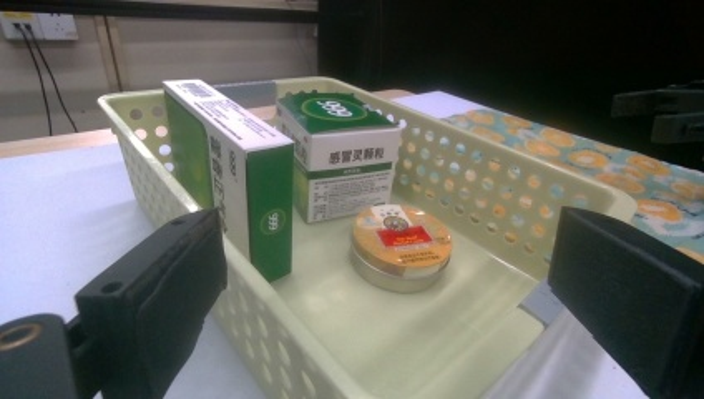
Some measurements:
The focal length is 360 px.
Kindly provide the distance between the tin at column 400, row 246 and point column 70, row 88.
141.6 centimeters
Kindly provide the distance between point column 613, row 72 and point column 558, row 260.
81.1 centimeters
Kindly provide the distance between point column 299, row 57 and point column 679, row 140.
163.7 centimeters
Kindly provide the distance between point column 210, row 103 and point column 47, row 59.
129.4 centimeters
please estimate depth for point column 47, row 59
111.8 centimeters
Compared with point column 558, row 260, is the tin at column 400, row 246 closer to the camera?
no
